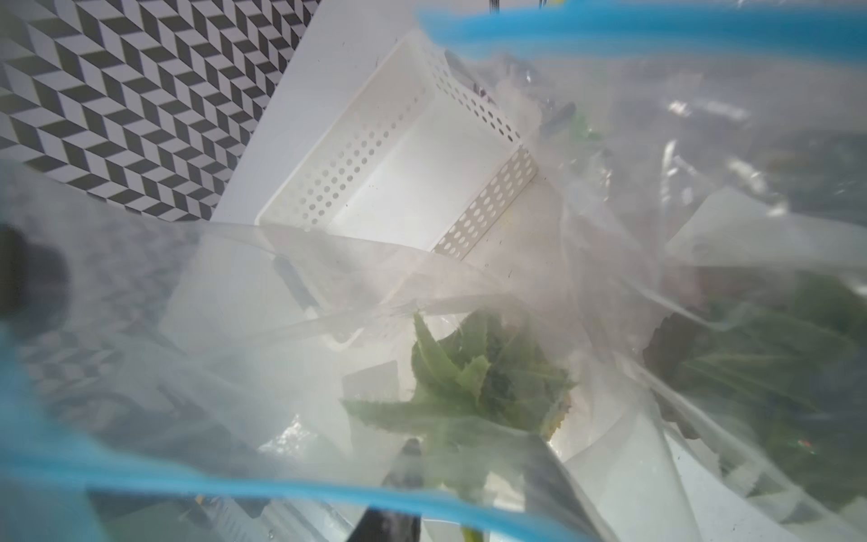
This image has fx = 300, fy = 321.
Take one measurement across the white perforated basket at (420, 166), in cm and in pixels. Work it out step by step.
Actual span ≈ 21.7 cm
Edge pixels: (334, 123), (477, 240)
Span in the image = sqrt((477 - 334)^2 + (240 - 123)^2) = 185 px
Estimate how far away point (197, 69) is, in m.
0.476
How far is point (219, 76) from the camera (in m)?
0.501
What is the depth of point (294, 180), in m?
0.368
